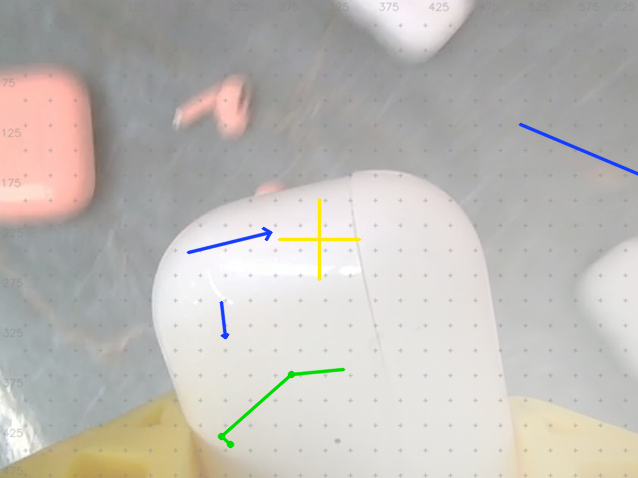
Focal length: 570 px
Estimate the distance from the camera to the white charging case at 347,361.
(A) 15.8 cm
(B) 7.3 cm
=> B
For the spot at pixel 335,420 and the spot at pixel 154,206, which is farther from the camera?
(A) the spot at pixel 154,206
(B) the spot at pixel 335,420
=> A
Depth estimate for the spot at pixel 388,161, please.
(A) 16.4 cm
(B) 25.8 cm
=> B
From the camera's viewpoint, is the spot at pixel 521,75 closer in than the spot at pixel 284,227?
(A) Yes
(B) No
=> B
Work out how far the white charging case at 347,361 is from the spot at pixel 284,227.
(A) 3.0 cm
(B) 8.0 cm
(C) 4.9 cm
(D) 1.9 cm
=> D
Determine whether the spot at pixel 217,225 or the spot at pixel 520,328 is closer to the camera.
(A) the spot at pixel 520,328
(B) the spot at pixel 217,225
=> B
